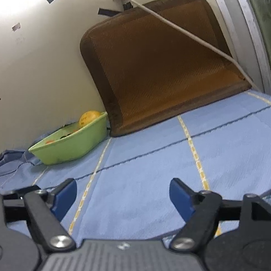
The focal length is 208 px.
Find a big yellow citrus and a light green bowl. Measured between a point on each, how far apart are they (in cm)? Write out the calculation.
Big yellow citrus: at (89, 117), depth ≈ 47.4 cm
Light green bowl: at (71, 149), depth ≈ 40.2 cm
Difference in the image plane ≈ 7.3 cm
Depth difference = 47.4 − 40.2 = 7.2 cm
Straight-line distance = √(difference in the image plane² + depth difference²) = √(7.3² + 7.2²) = 10.3 cm
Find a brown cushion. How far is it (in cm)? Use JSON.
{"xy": [160, 65], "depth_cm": 46.1}
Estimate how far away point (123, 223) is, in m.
0.23
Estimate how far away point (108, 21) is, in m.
0.45
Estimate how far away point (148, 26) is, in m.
0.43
